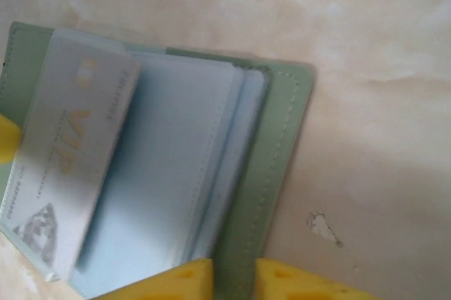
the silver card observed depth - 4.6 inches
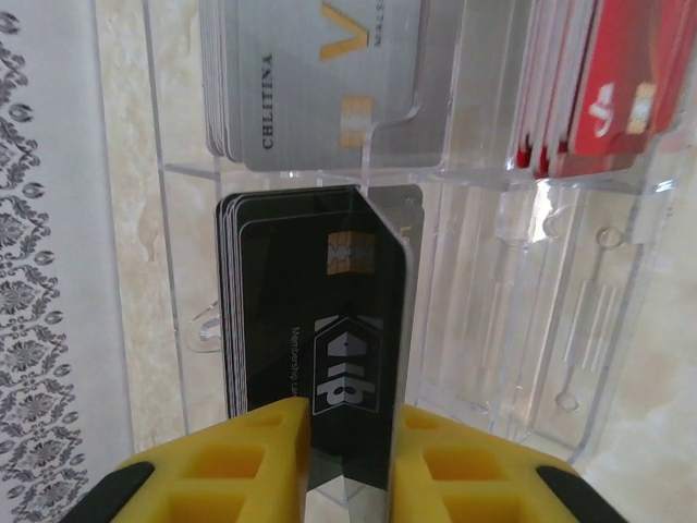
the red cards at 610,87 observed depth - 3.4 inches
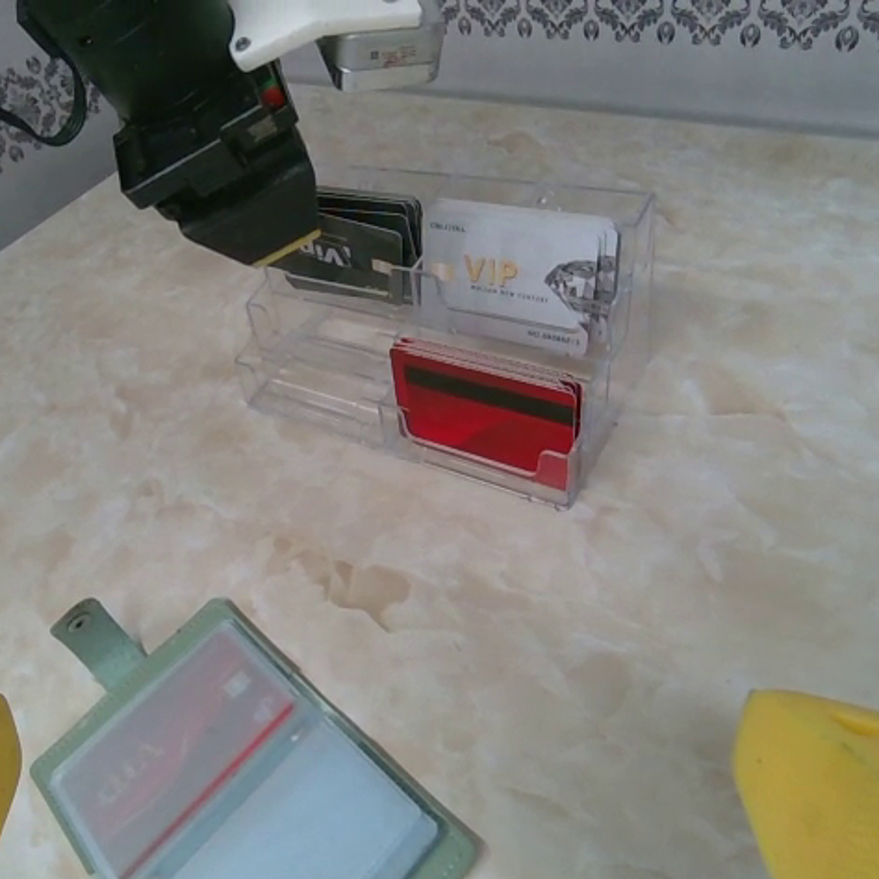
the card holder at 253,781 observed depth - 10.7 inches
